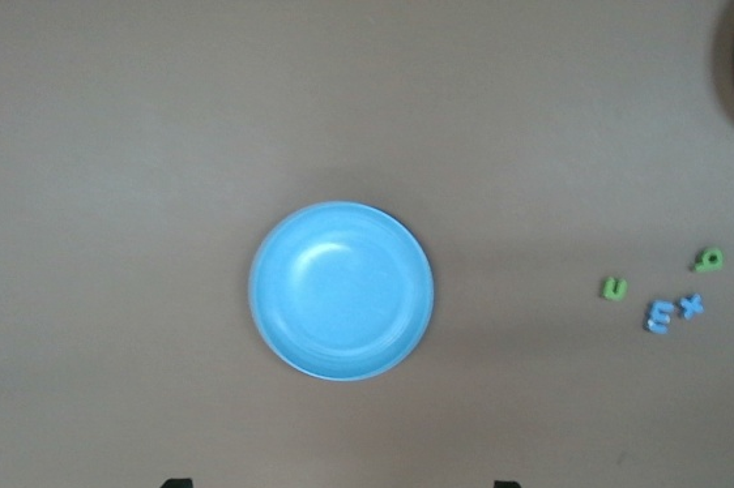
Input: How broad is the blue plate located at (340,279)?
Output: Approximately 0.202 m
Input: depth from camera for the blue plate located at (340,279)
Output: Approximately 0.579 m
